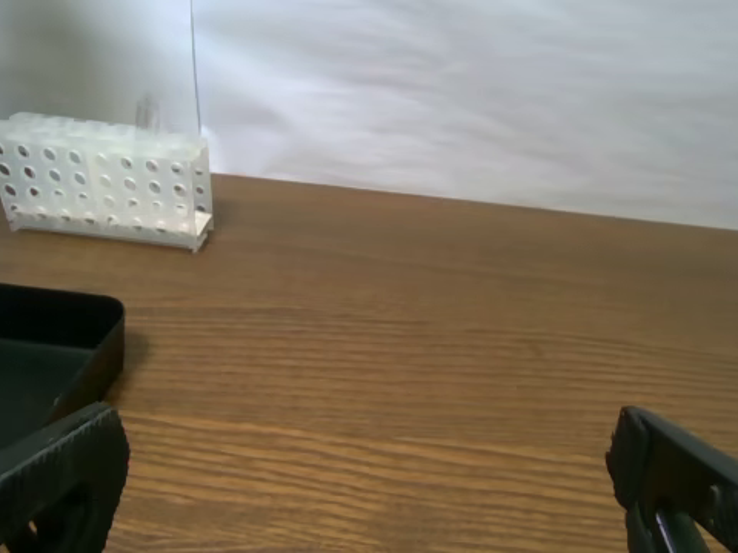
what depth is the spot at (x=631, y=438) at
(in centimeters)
9.1 centimeters.
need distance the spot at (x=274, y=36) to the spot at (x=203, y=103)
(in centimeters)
11.4 centimeters.
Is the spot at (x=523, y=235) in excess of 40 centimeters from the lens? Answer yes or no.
Yes.
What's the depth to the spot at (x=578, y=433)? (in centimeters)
33.5 centimeters.
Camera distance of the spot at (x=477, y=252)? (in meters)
0.536 meters.
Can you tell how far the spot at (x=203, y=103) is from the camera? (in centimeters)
58.3 centimeters.
